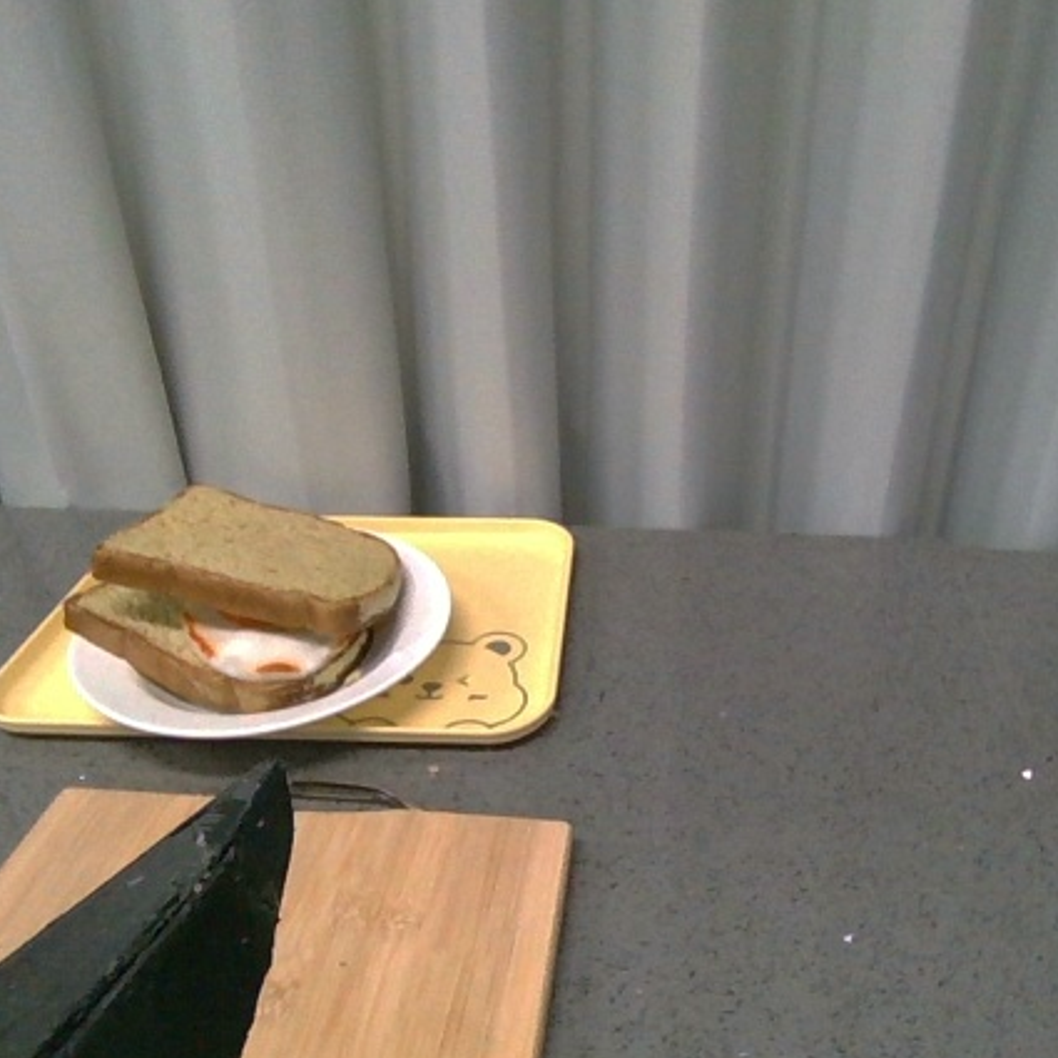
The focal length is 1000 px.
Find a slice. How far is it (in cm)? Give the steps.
Pixel: (282, 566)
Edge pixels: (130, 526), (397, 598)
Apparent size = sqrt((397 - 130)**2 + (598 - 526)**2) = 277 px
Physical size ~ 14.7 cm
Depth = focal length * physical size / apparent size = 1000 * 14.7 / 277 = 53.1 cm
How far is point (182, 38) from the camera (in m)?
0.563
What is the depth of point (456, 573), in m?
0.661
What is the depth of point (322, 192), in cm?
60.8
